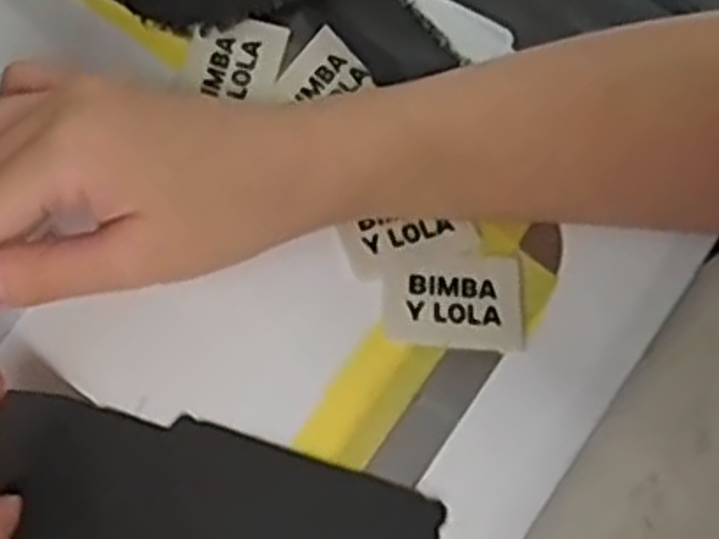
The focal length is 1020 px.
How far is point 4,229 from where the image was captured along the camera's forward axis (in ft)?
0.942

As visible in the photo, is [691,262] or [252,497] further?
[691,262]

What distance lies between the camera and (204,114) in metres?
0.319

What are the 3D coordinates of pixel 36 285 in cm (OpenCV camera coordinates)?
(-9.4, 0.5, 28.7)

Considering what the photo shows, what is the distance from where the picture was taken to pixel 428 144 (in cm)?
33.8

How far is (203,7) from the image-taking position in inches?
14.57

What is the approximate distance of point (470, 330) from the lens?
1.195 feet

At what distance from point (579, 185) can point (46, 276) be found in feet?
0.603

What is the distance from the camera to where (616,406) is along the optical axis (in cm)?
38.5

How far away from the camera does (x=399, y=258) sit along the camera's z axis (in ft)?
1.203

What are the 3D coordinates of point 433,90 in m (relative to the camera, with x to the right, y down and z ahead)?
(0.024, -0.060, 0.345)

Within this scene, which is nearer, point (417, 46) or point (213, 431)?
point (213, 431)

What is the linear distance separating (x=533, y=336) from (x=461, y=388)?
3.3 cm

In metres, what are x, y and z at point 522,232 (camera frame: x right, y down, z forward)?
(0.057, -0.013, 0.373)

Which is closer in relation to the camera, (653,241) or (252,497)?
(252,497)

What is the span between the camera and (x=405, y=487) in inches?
13.68

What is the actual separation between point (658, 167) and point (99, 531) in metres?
0.224

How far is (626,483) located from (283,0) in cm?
21.4

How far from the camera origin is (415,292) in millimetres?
365

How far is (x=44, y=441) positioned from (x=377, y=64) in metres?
0.178
